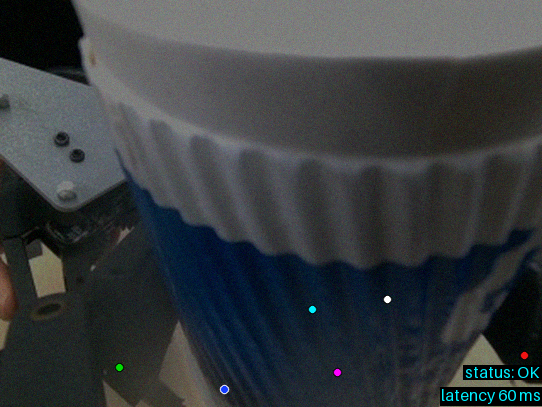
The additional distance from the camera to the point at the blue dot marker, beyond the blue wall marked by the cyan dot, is 2 cm.
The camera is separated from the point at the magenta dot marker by 6 cm.
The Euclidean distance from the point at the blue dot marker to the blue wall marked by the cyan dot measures 3 cm.
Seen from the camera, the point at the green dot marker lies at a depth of 7 cm.
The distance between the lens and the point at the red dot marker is 7 cm.
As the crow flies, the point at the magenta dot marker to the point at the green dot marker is 4 cm.
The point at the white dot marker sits 5 cm from the camera.
